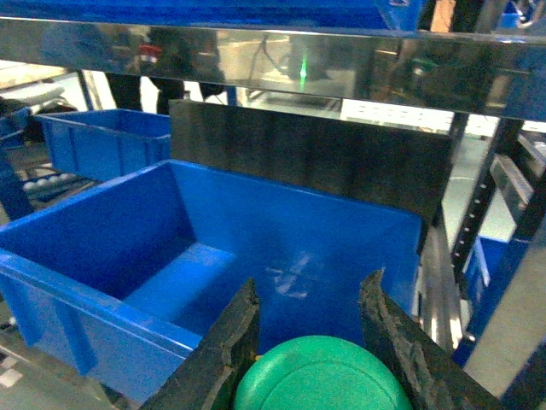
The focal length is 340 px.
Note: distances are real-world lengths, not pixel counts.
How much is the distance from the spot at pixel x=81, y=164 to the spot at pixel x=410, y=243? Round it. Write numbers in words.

One hundred centimetres.

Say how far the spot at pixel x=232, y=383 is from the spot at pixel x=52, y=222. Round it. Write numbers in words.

Fifty centimetres.

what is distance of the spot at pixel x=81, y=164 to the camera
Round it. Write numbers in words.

One hundred five centimetres.

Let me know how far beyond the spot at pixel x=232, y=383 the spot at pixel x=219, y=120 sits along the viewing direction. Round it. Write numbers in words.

Fifty-three centimetres.

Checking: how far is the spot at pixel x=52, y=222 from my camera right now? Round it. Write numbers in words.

Forty-six centimetres.

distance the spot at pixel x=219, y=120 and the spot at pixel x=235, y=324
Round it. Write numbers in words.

Fifty-seven centimetres.

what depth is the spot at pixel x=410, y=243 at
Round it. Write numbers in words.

Forty-five centimetres.

